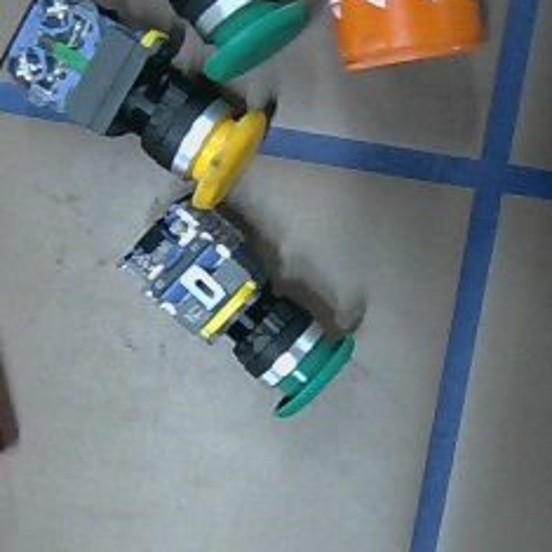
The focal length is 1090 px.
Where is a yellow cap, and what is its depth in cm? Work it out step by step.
Location: (226, 153)
Edges: (193, 202), (254, 110)
Apparent size = √((254 − 193)² + (202 − 110)²) = 110 px
True size ≈ 3.5 cm
Distance = focal length × true size ÷ apparent size = 1090 × 3.5 ÷ 110 = 34.7 cm
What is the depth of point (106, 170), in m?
0.378
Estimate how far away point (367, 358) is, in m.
0.396
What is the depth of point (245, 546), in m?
0.416
